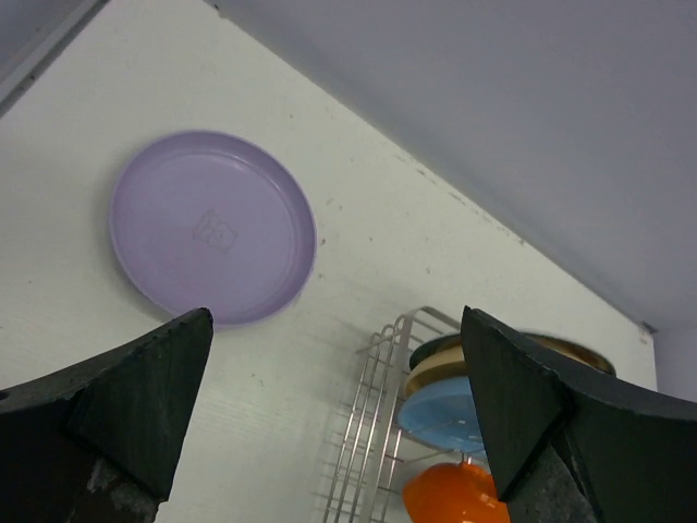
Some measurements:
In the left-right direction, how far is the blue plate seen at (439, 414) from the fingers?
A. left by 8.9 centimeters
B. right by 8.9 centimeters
B

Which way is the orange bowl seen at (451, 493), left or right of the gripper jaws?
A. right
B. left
A

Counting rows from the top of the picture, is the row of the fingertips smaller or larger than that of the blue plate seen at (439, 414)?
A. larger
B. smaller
B

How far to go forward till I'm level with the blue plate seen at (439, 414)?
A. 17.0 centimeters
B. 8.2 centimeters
B

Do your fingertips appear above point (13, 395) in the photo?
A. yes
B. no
A

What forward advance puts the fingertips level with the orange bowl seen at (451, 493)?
1.9 centimeters.

